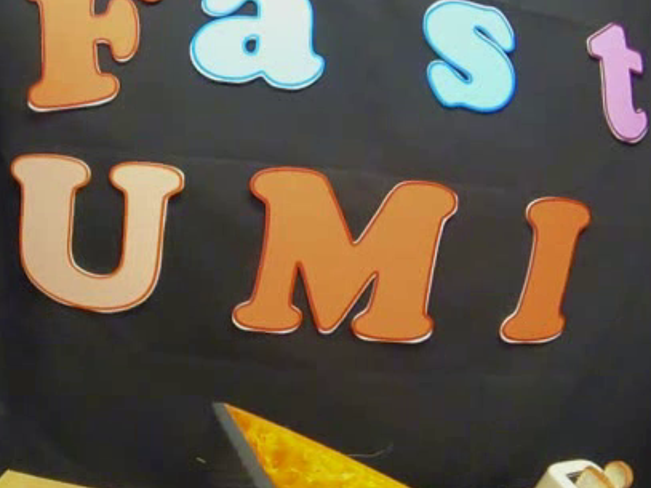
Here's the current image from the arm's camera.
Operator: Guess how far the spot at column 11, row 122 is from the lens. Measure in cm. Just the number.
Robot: 79.7
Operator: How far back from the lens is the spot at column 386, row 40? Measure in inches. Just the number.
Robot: 34.4
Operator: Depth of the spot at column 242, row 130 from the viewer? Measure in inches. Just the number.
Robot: 33.6
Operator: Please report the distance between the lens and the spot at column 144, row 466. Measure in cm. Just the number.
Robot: 91.5
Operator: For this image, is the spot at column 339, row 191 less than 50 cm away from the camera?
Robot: No
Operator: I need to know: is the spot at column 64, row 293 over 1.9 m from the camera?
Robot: No
